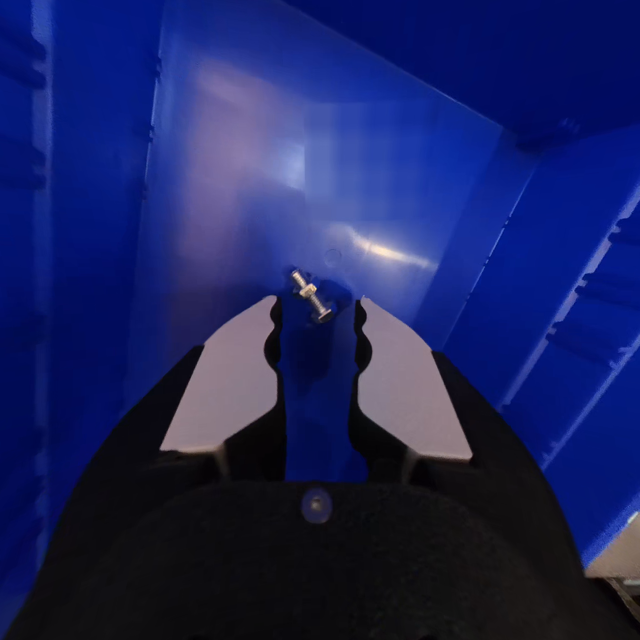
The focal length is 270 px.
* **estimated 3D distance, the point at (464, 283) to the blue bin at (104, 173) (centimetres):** 18
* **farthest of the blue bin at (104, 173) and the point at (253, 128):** point at (253, 128)
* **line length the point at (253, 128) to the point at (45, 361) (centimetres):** 12
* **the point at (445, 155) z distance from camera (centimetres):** 14
